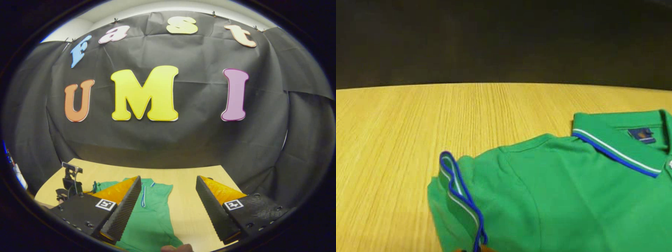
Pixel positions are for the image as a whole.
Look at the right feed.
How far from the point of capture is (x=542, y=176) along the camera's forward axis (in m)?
0.18

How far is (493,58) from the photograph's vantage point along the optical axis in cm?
28.4

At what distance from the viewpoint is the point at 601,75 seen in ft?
1.06

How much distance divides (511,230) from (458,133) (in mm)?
116

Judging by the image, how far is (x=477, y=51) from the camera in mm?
273

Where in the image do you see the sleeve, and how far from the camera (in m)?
(455, 201), 0.151 m

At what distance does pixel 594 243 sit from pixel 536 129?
133mm

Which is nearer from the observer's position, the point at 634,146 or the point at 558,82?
the point at 634,146

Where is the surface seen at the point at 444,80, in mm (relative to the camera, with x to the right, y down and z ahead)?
(-75, -67, 296)

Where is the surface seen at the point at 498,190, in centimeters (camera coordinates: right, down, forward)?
(-0.3, 5.2, 16.4)

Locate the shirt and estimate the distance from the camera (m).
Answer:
(619, 224), 0.143 m

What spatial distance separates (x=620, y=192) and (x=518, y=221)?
8.9 cm

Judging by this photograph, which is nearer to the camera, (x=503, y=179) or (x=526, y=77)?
(x=503, y=179)

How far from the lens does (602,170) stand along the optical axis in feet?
0.62

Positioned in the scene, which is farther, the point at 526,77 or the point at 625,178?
the point at 526,77

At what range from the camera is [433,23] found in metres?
0.24

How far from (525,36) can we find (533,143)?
15.2 centimetres

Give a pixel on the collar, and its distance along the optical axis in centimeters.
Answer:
(641, 143), 21.1 centimeters

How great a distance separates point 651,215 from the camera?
149mm

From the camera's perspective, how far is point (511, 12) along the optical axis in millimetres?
248
